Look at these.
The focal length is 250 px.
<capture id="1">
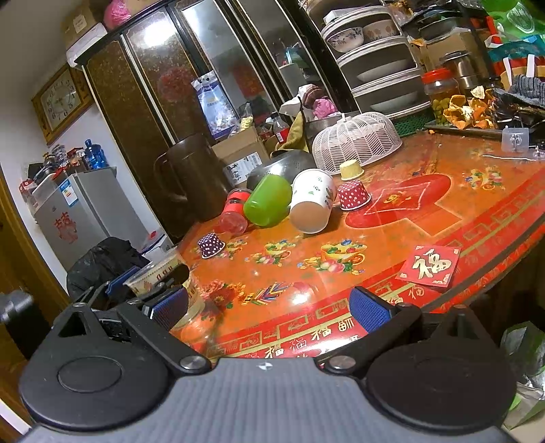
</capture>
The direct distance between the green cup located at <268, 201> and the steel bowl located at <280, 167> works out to 25.3 cm.
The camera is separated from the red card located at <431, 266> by 18.5 cm.
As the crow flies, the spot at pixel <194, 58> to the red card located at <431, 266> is 145.5 cm.
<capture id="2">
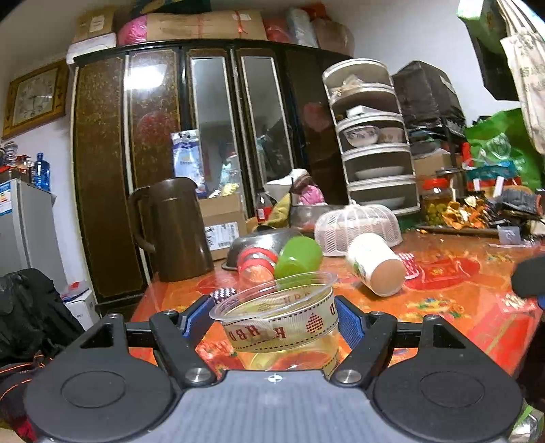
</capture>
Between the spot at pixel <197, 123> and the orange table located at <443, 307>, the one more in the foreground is the orange table located at <443, 307>.
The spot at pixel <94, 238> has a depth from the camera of 101.8 cm.
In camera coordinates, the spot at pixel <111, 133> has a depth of 101.4 cm.
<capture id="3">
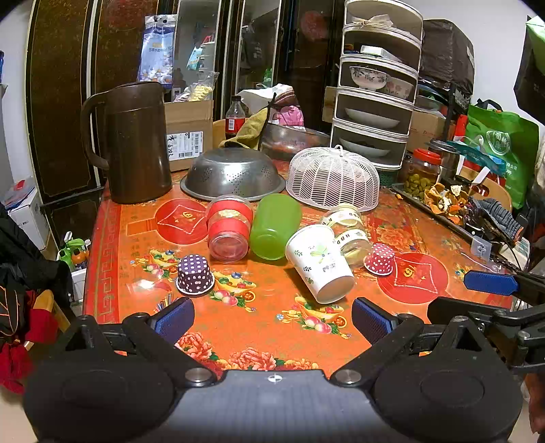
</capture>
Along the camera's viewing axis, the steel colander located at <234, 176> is 52.1 cm out.
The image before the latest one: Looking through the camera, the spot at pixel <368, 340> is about 7.8 cm away.
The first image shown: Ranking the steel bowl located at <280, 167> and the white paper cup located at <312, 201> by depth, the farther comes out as the steel bowl.
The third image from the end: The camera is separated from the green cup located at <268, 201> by 44.2 cm.
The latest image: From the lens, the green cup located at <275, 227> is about 34.1 cm away.
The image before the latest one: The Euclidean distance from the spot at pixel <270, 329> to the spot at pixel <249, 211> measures 125.8 cm.
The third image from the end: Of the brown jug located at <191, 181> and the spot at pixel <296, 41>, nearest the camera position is the brown jug located at <191, 181>.
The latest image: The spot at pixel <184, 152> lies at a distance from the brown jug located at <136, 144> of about 20.5 cm.
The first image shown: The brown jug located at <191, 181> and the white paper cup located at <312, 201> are 51.4 cm apart.
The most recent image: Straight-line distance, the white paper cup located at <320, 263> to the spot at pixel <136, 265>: 25.8 cm.
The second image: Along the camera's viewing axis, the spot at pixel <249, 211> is 135.1 cm out.
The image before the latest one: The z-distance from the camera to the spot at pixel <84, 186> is 98.1 cm.
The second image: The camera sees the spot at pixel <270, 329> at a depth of 11.5 cm.
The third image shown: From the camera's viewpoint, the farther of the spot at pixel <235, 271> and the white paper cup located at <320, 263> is the spot at pixel <235, 271>.
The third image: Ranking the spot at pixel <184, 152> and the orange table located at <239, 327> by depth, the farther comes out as the spot at pixel <184, 152>.
